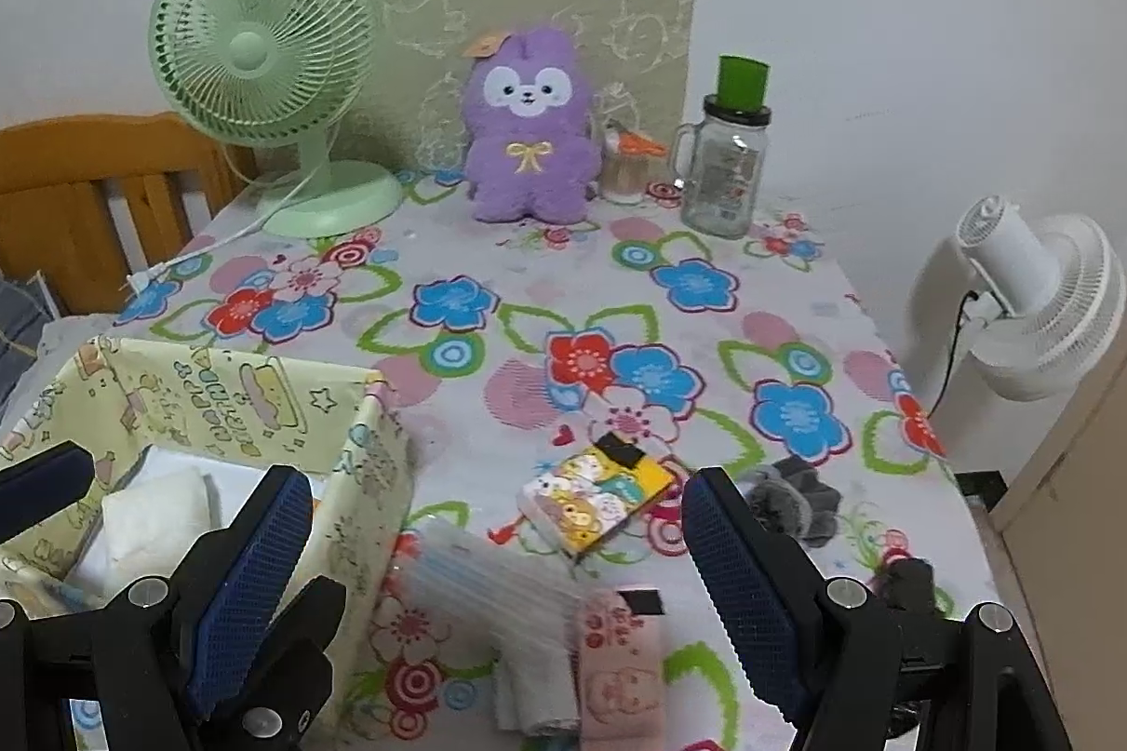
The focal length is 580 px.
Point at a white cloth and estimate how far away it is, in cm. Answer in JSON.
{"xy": [530, 690], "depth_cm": 21.9}
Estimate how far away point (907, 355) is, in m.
0.81
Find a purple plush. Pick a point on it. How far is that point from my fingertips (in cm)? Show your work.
Where the fingertips would meet: at (500, 482), depth ≈ 12.9 cm
Purple plush: at (526, 134), depth ≈ 55.5 cm
Forward = object depth - fingertip depth = 55.5 - 12.9 = 42.6 cm
Right of the fingertips ≈ 3.0 cm
Down from the fingertips ≈ -22.7 cm
Distance = sqrt(forward^2 + right^2 + down^2) = sqrt(42.6^2 + 3.0^2 + (-22.7)^2) = 48.4 cm
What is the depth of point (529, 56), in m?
0.58
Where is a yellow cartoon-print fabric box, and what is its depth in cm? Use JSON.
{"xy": [371, 458], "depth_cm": 24.3}
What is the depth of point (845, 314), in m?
0.47
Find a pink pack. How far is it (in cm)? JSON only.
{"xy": [623, 680], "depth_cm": 22.7}
